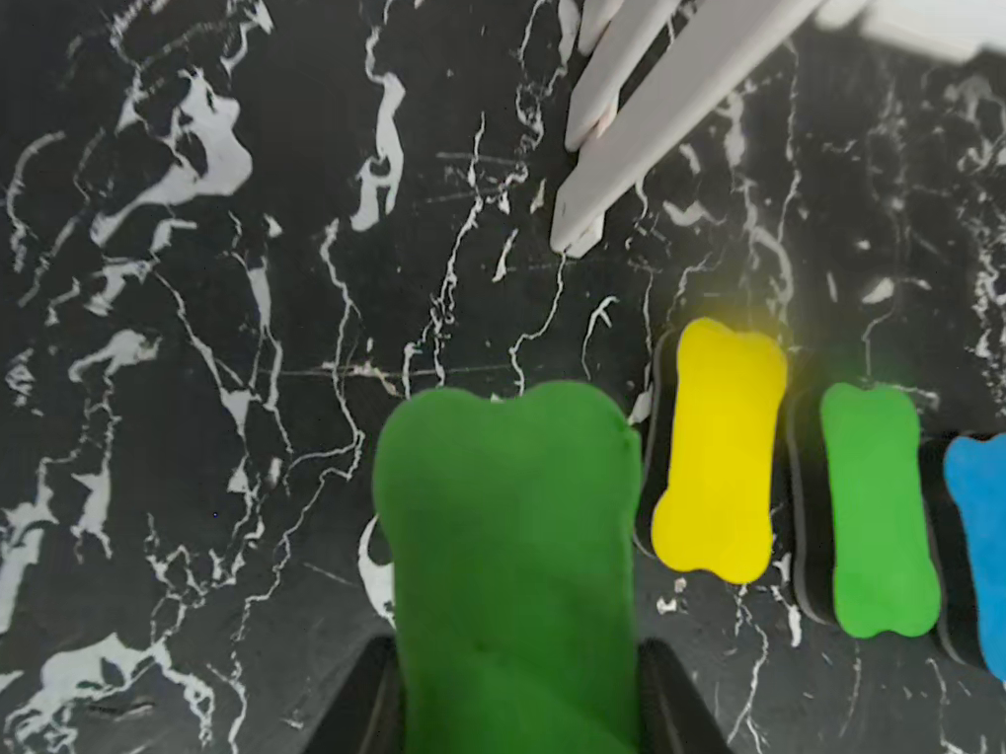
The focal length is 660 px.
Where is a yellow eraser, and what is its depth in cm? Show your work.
Pixel: (734, 372)
Edge pixels: (671, 443), (772, 458)
Size in pixels = √((772 − 671)² + (458 − 443)²) = 102 px
Actual size ≈ 3.3 cm
Distance from the camera = focal length × actual size ÷ size in pixels = 660 × 3.3 ÷ 102 = 21.4 cm
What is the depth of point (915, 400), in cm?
24.3
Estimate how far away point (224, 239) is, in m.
0.20
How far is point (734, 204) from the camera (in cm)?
24.2
